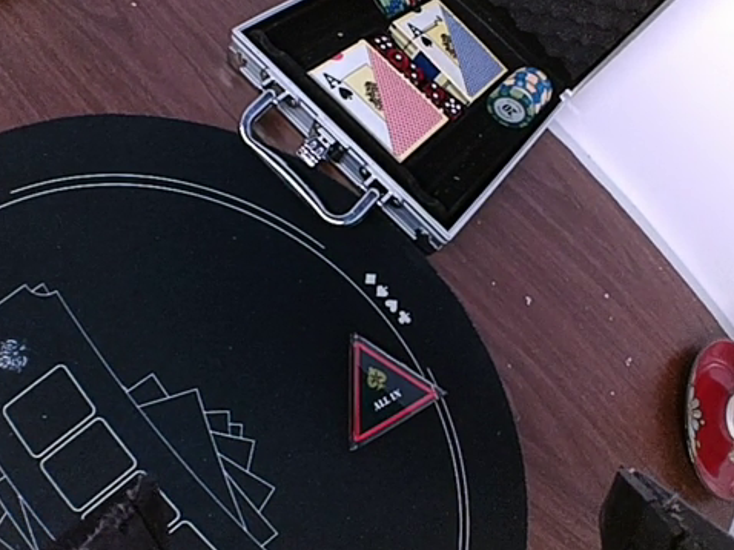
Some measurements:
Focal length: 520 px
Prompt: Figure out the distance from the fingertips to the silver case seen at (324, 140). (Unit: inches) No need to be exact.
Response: About 10 inches

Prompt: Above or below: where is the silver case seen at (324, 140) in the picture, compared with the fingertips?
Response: Above

